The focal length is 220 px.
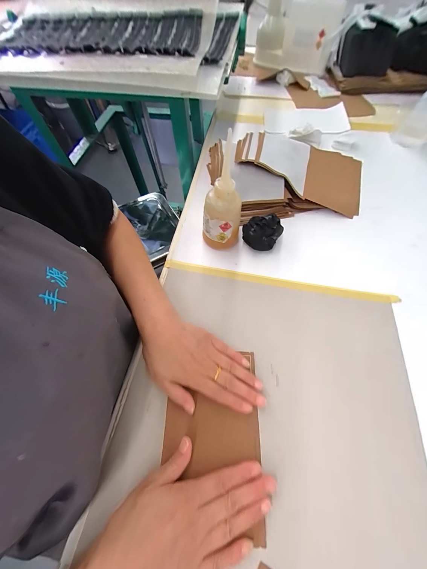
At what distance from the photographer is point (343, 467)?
0.278 meters

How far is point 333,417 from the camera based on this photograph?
0.302m

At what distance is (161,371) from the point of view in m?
0.267

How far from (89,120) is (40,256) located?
805 millimetres

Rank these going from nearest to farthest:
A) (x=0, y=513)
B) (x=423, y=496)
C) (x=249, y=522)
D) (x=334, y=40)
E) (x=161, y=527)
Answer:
(x=0, y=513) → (x=161, y=527) → (x=249, y=522) → (x=423, y=496) → (x=334, y=40)

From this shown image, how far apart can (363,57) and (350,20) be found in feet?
0.396

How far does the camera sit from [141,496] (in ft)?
0.695

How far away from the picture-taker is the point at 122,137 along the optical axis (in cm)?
103.1

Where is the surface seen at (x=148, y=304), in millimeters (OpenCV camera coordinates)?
(-85, 26, 282)

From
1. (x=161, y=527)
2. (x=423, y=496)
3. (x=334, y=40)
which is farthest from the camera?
(x=334, y=40)

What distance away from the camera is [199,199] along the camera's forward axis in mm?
473

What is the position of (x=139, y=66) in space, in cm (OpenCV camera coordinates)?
(-14.0, -41.1, 40.7)

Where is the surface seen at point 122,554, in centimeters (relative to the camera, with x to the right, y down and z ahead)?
(-7.7, 22.8, 18.3)

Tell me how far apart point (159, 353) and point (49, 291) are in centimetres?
14.1

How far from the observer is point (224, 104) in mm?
693

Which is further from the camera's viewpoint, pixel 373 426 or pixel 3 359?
pixel 373 426

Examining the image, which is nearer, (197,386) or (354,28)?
(197,386)

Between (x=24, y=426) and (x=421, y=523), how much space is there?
401 mm

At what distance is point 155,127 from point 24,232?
1.110 meters

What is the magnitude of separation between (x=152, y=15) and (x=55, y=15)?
0.285 m

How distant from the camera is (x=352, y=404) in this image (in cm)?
29.9

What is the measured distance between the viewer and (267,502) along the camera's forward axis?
22.9 centimetres
